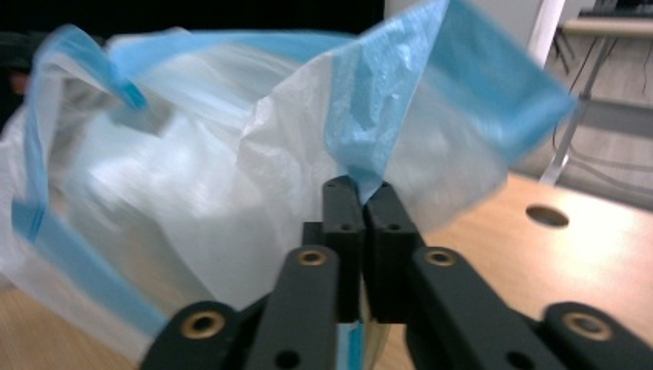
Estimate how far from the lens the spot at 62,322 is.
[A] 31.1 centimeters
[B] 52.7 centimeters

[A]

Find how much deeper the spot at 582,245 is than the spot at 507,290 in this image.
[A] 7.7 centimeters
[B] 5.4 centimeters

[B]

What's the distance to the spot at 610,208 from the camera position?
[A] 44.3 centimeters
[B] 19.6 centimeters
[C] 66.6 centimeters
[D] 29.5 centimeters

[A]

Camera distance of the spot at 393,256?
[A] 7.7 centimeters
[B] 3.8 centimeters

[A]

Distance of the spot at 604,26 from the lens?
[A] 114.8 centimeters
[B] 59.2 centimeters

[A]

